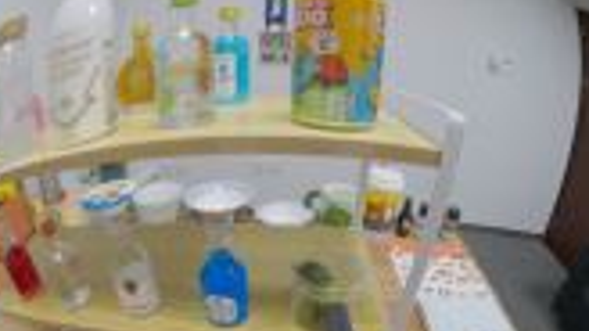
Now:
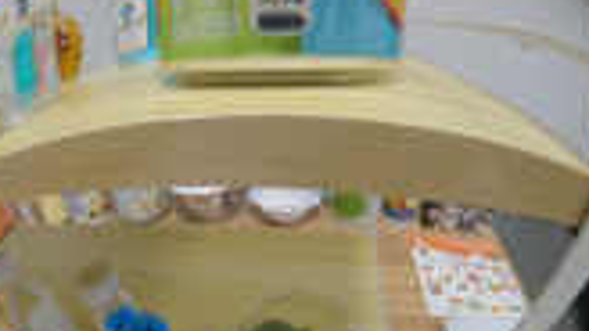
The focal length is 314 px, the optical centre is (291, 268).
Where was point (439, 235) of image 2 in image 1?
[413, 242]
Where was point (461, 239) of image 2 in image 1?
[431, 245]
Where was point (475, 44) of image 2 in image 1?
[447, 74]
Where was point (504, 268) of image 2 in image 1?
[469, 264]
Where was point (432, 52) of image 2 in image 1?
[406, 84]
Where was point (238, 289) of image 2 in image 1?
[272, 260]
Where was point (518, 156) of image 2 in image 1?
[408, 148]
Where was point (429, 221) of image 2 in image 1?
[403, 231]
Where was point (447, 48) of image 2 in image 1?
[420, 80]
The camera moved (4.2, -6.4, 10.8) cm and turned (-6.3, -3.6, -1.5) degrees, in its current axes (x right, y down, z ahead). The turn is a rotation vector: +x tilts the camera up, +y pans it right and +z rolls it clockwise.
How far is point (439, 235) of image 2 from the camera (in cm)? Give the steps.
In image 1: (413, 242)
Lens distortion: too large to triangulate
Depth by eye: about 54.8 cm
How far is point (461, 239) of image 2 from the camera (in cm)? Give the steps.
In image 1: (431, 245)
Lens distortion: too large to triangulate
Depth by eye: about 54.4 cm
